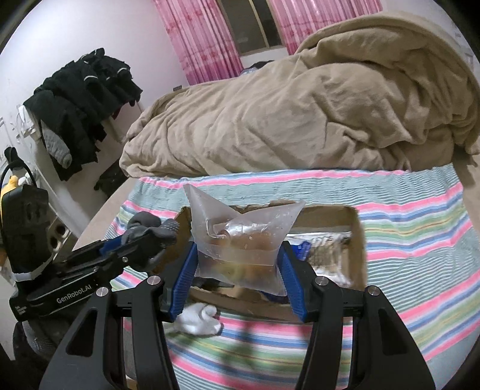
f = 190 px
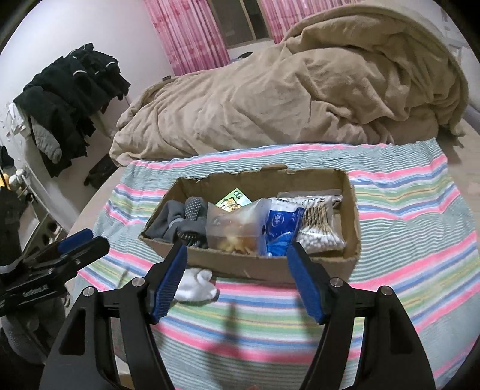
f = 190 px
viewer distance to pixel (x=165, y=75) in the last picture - 223.3cm
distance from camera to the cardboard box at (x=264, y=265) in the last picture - 16.2cm
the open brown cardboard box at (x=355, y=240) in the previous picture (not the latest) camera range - 17.9cm
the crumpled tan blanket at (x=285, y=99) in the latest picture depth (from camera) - 32.3cm
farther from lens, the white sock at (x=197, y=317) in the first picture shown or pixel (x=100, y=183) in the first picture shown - pixel (x=100, y=183) in the first picture shown
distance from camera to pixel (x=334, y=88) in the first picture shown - 27.3cm
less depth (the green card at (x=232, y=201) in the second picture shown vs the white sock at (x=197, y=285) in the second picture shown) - the white sock
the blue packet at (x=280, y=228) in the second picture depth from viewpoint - 18.7cm
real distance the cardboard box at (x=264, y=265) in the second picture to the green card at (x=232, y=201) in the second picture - 10.8cm
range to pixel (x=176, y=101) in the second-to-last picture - 69.5cm
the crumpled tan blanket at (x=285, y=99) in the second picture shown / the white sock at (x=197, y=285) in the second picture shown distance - 35.1cm
